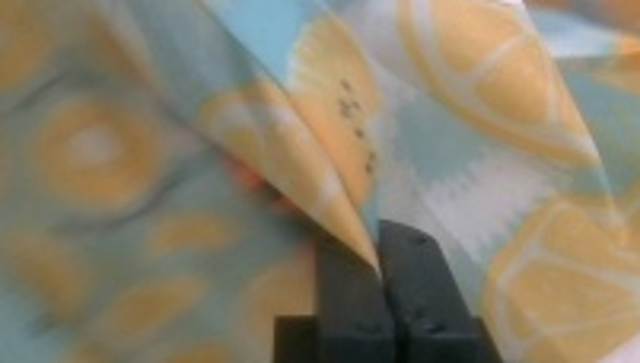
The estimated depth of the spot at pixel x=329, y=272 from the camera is 10 cm.
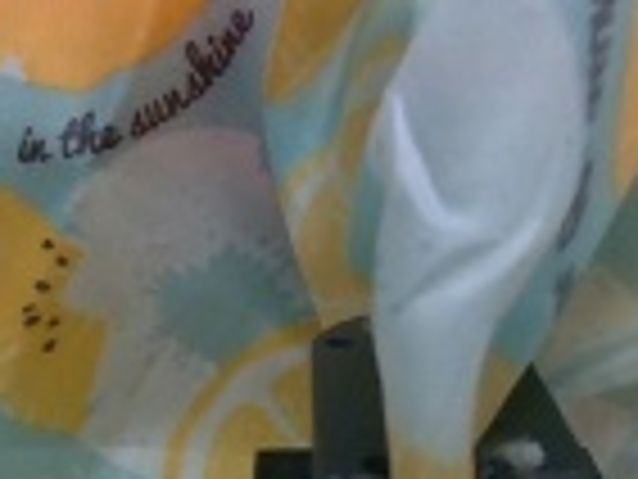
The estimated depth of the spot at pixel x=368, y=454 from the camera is 8 cm.
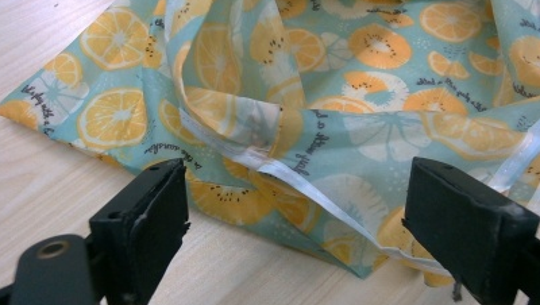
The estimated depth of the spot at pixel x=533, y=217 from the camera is 6 cm.
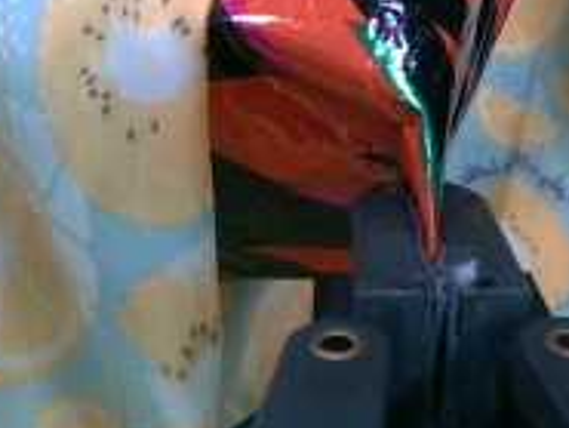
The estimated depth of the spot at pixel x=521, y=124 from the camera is 24 cm.
